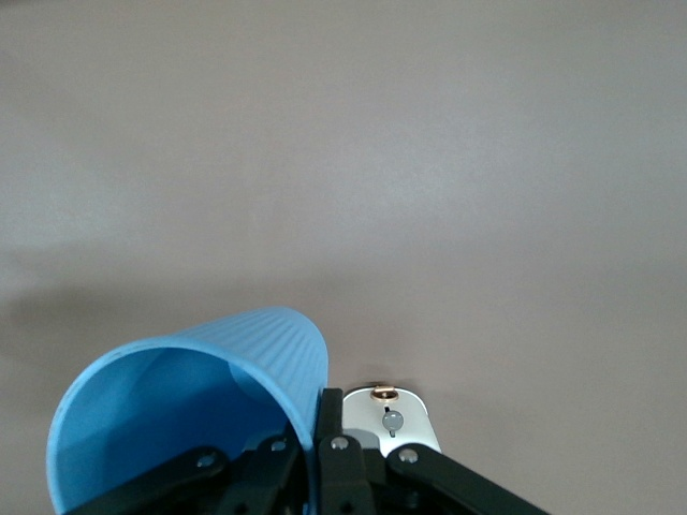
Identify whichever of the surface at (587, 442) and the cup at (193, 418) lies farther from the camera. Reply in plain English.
The surface at (587, 442) lies farther out.
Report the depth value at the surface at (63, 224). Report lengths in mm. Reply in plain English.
About 610 mm.
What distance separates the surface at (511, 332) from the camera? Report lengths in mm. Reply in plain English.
Somewhere near 614 mm.
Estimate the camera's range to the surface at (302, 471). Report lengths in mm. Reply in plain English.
The camera is 122 mm from the surface at (302, 471).
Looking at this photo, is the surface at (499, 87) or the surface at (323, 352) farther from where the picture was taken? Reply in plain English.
The surface at (499, 87) is more distant.
